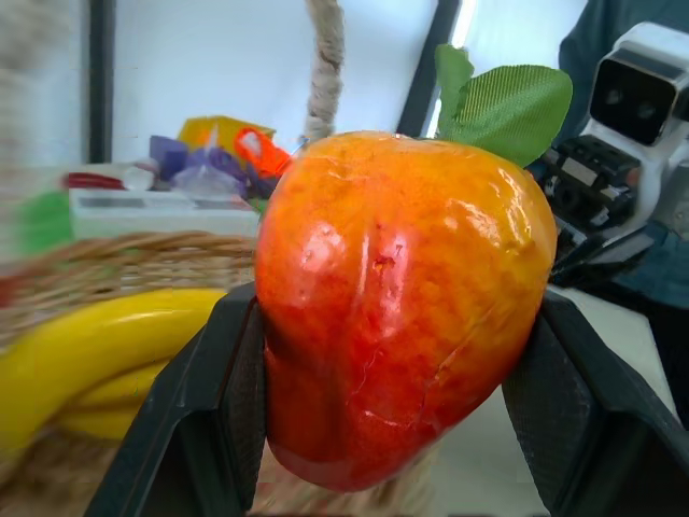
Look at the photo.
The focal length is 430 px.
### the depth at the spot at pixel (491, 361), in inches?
2.9 inches

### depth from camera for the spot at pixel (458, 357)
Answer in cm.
7.0 centimeters

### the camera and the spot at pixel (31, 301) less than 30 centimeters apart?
Yep

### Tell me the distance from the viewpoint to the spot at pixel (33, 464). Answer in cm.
20.2 centimeters

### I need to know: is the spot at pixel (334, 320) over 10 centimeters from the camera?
Nope

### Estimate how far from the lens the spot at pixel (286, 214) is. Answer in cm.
7.7 centimeters

